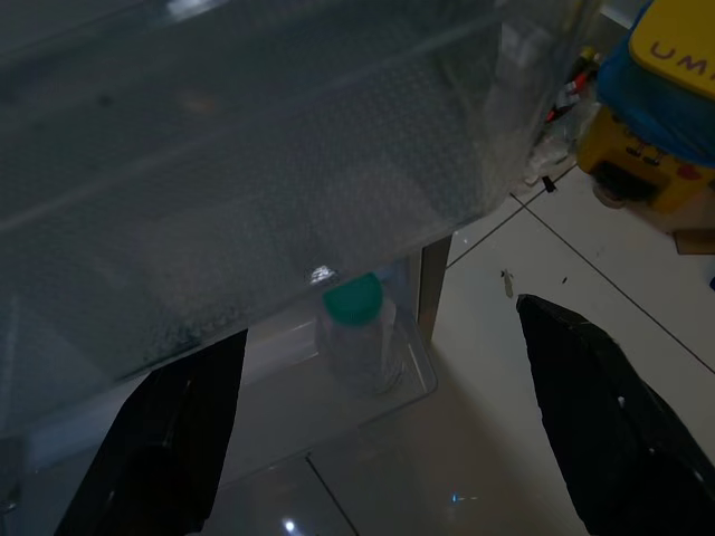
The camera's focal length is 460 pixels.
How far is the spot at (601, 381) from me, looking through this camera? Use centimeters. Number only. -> 7.5
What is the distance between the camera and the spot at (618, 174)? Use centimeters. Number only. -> 85.7
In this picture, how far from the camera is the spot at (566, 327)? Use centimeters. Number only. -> 8.7
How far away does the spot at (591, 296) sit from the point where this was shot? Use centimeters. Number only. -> 82.1
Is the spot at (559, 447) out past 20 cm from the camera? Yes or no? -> no
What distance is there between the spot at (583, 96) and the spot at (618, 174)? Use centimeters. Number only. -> 18.5
